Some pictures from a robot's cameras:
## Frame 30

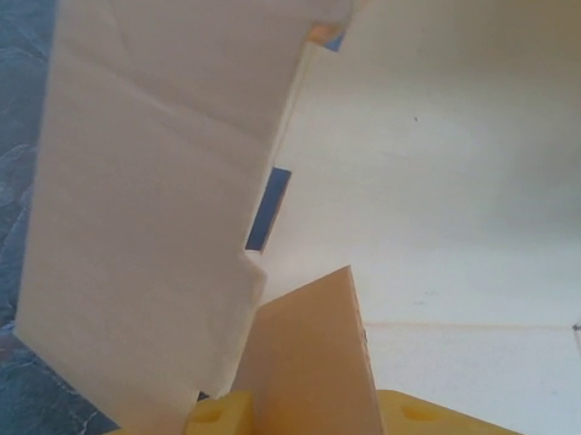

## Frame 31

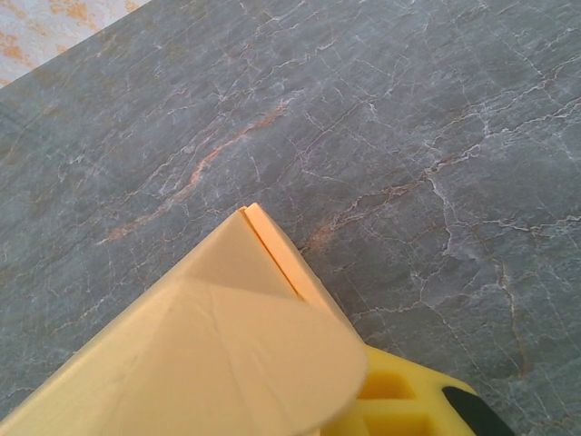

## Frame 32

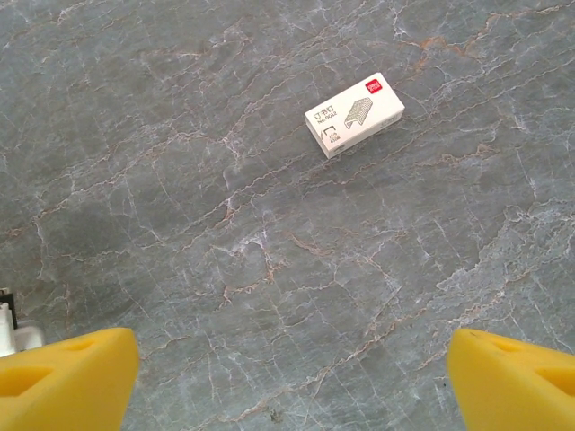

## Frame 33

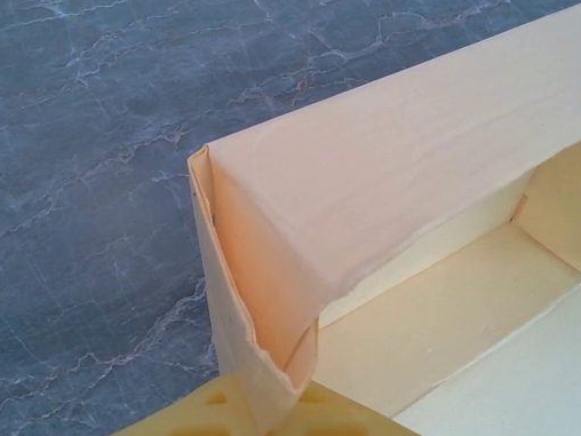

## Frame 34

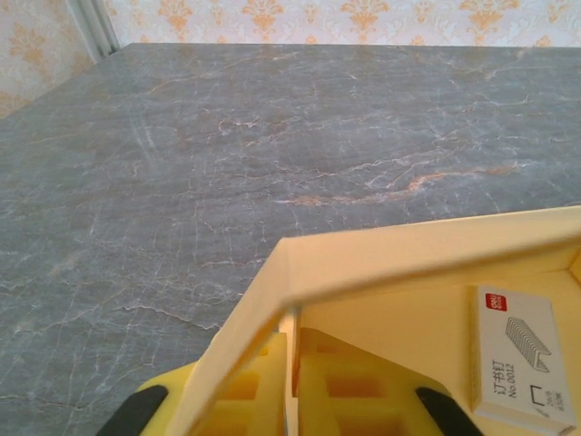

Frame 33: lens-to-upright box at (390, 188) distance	74 millimetres.
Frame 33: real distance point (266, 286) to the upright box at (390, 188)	26 millimetres.
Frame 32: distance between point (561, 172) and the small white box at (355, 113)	132 millimetres.
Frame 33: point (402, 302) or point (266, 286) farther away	Point (402, 302).
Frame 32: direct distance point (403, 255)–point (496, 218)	60 millimetres.
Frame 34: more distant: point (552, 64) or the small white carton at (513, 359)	Point (552, 64).
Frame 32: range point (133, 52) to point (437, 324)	286 millimetres.
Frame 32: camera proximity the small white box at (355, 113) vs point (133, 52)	The small white box at (355, 113).
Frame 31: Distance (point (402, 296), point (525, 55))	136 millimetres.
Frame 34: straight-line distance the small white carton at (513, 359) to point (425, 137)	192 millimetres.
